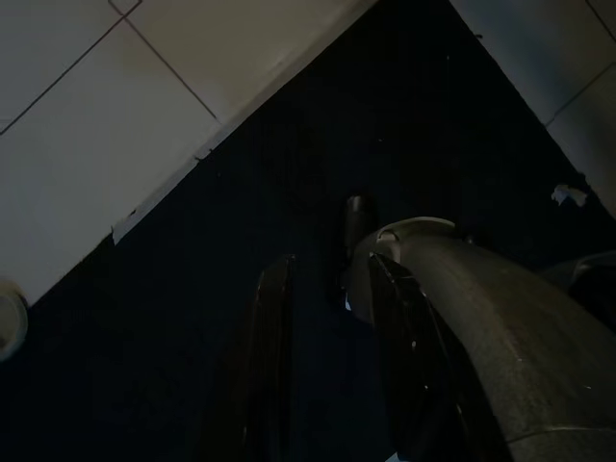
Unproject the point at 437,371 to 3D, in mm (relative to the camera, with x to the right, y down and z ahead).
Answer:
(23, 26, 71)

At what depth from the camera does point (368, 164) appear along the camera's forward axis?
62.6 cm

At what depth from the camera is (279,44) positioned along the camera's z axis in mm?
607

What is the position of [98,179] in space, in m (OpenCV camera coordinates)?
(-0.332, -0.077, 0.604)

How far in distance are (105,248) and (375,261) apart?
0.60 m

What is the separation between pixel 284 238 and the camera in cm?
62.6

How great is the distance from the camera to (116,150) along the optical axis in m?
0.60

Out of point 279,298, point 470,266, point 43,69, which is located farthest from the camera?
point 43,69

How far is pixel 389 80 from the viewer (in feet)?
2.03

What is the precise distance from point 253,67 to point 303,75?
3.09 inches

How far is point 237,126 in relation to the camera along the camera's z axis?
0.61m

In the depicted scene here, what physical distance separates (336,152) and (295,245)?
0.16 meters

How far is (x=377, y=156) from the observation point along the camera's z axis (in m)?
0.63

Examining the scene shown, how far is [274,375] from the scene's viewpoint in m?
0.07

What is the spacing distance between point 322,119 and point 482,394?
0.58 m

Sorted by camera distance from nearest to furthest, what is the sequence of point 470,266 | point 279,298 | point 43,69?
point 279,298 < point 470,266 < point 43,69

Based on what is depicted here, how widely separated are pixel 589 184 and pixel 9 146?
3.058ft

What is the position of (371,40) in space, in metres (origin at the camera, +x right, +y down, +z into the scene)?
(0.091, -0.295, 0.611)

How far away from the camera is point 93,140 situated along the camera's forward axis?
23.56 inches

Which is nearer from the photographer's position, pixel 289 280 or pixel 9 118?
pixel 289 280

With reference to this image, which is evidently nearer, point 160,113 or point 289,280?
point 289,280

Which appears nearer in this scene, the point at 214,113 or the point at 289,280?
the point at 289,280

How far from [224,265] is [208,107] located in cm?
24.8
